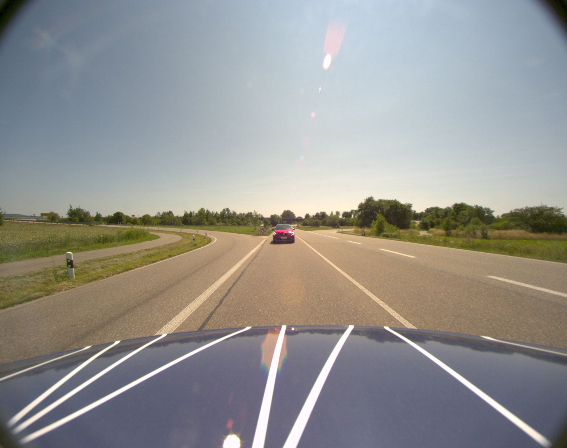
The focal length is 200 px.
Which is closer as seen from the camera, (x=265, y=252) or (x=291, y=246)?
(x=265, y=252)

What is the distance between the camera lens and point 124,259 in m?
11.1

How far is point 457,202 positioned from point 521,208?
40.8 metres

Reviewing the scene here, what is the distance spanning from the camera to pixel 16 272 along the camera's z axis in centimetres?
781

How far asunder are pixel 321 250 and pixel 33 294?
11226 mm

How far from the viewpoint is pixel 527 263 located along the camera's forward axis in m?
7.28

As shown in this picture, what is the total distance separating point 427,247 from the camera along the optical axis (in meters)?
12.1

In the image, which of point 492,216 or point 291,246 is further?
point 492,216

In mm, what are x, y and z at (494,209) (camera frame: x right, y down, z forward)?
(71641, -5770, 67819)

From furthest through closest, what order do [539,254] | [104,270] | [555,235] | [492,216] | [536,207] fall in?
[492,216], [536,207], [555,235], [539,254], [104,270]

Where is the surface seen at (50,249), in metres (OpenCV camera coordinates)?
(-14.55, 1.46, 12.37)

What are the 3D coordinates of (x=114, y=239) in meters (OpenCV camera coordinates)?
(-15.08, 1.19, 17.65)

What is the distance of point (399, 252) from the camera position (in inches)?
418

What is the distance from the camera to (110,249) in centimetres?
1467

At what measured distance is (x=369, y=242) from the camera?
15603mm

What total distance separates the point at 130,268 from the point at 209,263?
3484mm

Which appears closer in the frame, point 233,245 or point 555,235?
point 233,245

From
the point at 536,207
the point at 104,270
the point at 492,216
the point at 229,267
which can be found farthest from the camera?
the point at 492,216

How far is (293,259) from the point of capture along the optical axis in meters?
9.44

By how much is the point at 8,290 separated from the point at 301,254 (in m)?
10.3

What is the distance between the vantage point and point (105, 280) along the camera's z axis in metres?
6.57

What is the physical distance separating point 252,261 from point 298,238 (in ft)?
38.9

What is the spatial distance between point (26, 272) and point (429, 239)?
2843cm
